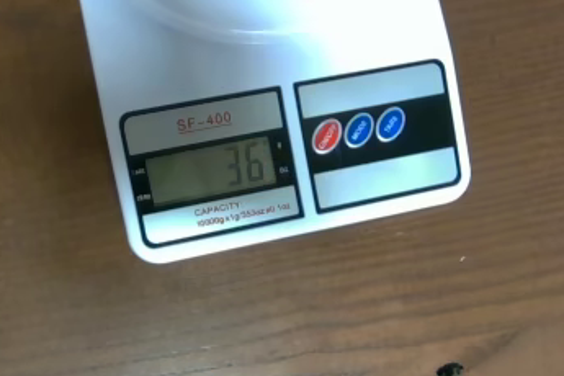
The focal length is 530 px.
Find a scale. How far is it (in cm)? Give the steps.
Position in the image: (273, 72)
Edge pixels: (101, 98), (445, 30)
Apparent size = √((445 − 101)² + (98 − 30)²) = 351 px
Physical size ≈ 15.0 cm
Depth = focal length × physical size / apparent size = 530 × 15.0 / 351 = 22.6 cm
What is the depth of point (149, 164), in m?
0.213
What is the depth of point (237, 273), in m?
0.232
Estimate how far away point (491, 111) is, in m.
0.252
